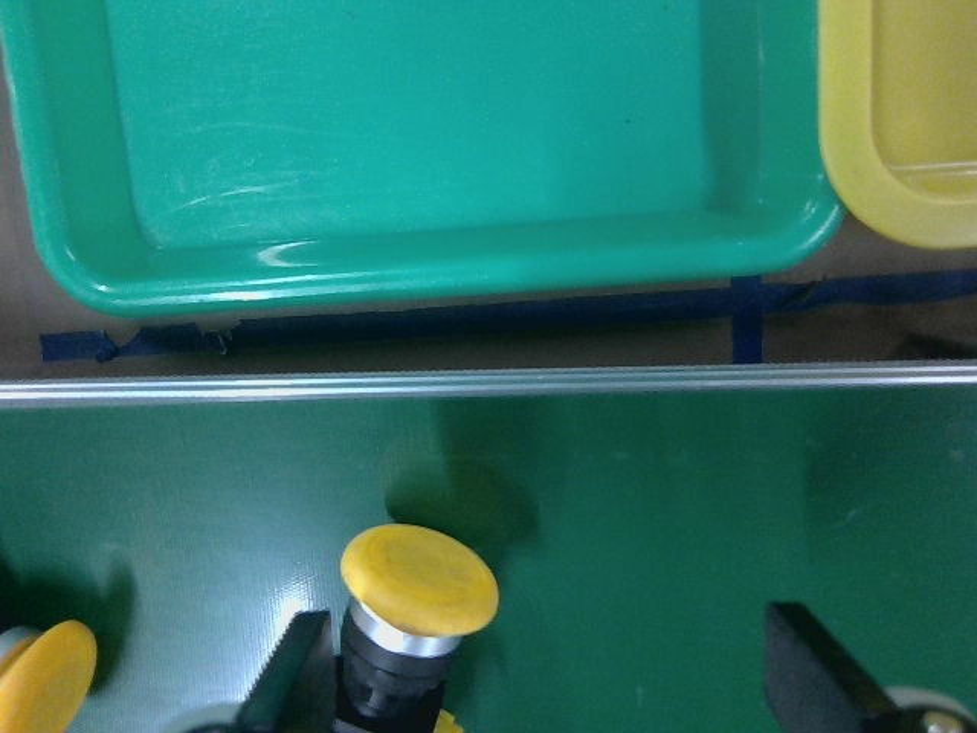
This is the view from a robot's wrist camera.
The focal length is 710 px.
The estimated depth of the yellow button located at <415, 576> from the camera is 17 cm.
